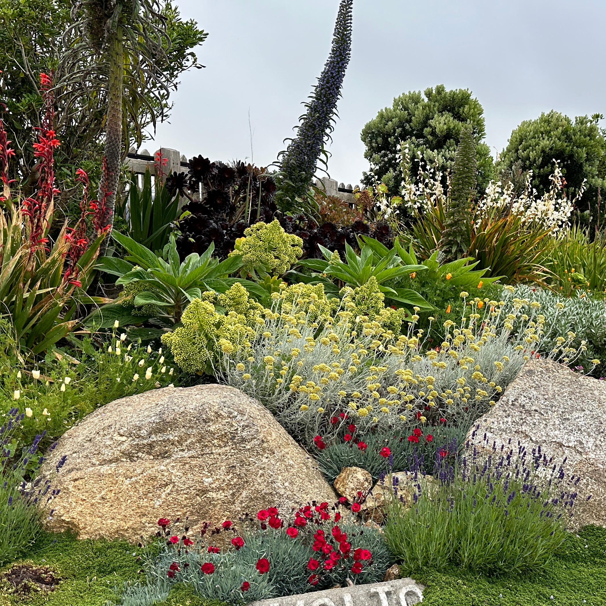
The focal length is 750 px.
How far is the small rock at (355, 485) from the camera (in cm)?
444.1
